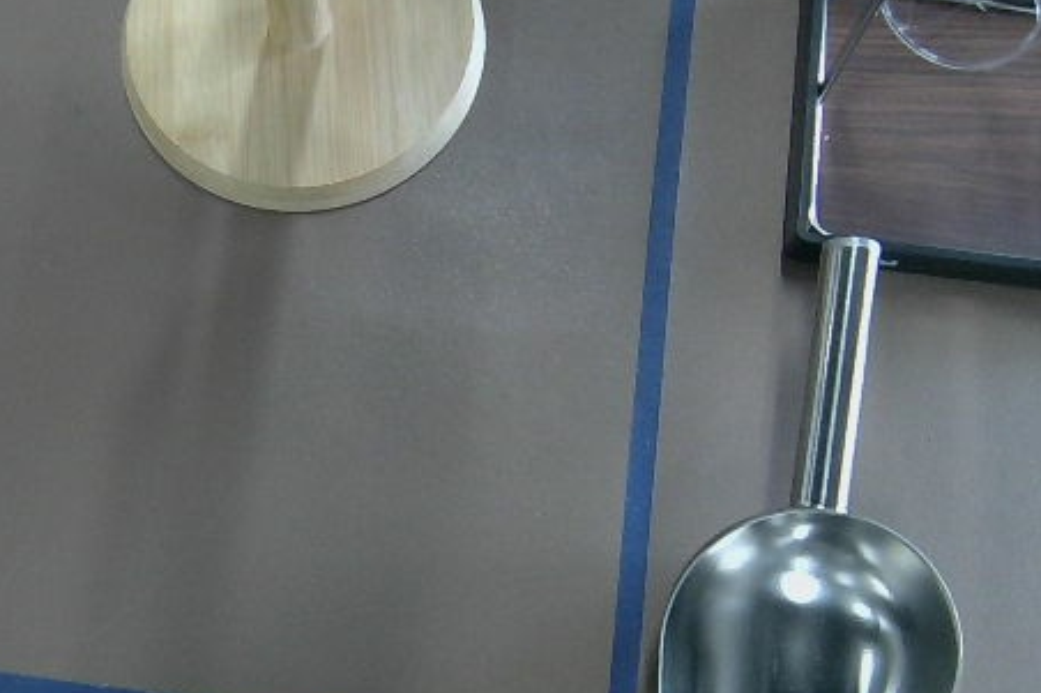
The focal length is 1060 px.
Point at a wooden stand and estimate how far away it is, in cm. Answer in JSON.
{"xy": [305, 44], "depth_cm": 43.5}
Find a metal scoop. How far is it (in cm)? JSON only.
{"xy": [811, 643], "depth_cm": 35.6}
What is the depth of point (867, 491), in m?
0.402
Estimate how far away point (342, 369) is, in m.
0.419
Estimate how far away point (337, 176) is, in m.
0.427
